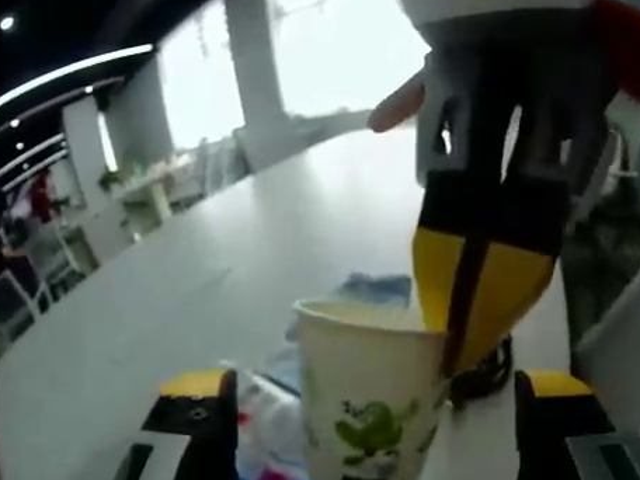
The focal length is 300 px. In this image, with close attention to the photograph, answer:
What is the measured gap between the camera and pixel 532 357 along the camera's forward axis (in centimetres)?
23.5

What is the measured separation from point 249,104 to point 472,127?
3322mm

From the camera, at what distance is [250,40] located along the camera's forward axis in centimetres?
257.2

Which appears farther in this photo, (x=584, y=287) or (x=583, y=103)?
(x=584, y=287)

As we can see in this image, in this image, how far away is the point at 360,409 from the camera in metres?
0.084

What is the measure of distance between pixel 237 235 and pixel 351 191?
331mm

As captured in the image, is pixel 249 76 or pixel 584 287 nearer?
pixel 584 287

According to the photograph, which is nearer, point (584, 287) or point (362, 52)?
point (584, 287)

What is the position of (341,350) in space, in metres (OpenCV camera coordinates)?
(0.006, 0.034, 0.088)

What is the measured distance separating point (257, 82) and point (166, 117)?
2.014 m

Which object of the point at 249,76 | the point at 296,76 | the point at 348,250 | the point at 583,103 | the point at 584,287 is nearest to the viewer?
the point at 583,103

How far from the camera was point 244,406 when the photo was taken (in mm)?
226

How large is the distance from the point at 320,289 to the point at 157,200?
360.9 cm

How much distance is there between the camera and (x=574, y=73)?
61 mm

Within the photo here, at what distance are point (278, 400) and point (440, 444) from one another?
14.5 centimetres

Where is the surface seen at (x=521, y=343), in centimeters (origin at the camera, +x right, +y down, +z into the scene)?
(21.6, 11.4, 25.7)

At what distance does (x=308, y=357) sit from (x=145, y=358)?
0.422 meters

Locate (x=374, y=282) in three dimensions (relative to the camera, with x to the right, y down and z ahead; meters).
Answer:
(0.073, 0.058, 0.399)

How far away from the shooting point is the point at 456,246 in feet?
0.295

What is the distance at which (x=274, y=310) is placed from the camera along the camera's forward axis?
42.8 cm

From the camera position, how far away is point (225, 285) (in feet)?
1.716

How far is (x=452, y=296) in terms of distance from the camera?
8.8cm

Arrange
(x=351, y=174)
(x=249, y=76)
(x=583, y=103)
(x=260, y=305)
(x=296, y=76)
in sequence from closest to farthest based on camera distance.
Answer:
1. (x=583, y=103)
2. (x=260, y=305)
3. (x=351, y=174)
4. (x=296, y=76)
5. (x=249, y=76)
